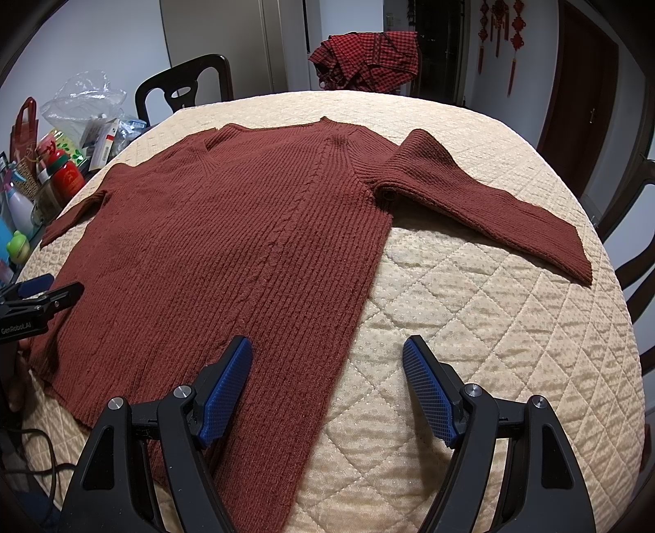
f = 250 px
Operator: Does the camera see the spot at pixel (265, 368) at a greater distance than the spot at pixel (277, 126)?
Robot: nope
Operator: In this picture, how far from the camera is the spot at pixel (227, 262)? (in mm)
Robot: 148mm
Operator: Give the depth of the spot at pixel (481, 147) relative to the camera. (in mm)
Robot: 274mm
Operator: How much extra distance from the camera does the spot at pixel (315, 80) have compared with the spot at pixel (181, 375)? (in mm)
Robot: 1073mm
Operator: Judging from the image, how far is the spot at pixel (481, 147) from the spot at pixel (265, 368)? (in mm)
Robot: 375mm
Operator: Work out how far the spot at pixel (384, 461) is from the spot at pixel (181, 375). (in mm)
Robot: 104mm
Operator: Give the depth of the spot at pixel (384, 461) relative to the camera. (in mm)
Robot: 86mm
